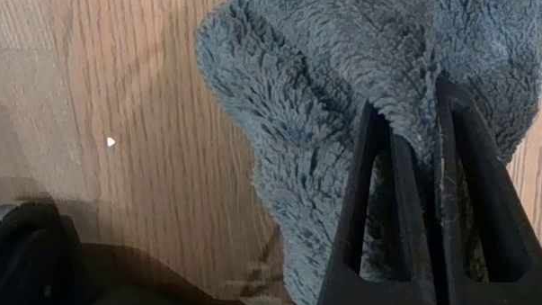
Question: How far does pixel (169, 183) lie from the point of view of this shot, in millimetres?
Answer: 559 mm.

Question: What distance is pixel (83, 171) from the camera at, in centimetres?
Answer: 57.0 cm.

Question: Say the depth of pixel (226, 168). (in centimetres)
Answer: 54.1 cm.

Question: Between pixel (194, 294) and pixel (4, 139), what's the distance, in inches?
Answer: 8.9 in.

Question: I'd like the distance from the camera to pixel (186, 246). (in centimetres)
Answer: 58.7 cm.

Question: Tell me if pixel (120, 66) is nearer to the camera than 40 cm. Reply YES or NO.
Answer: NO.

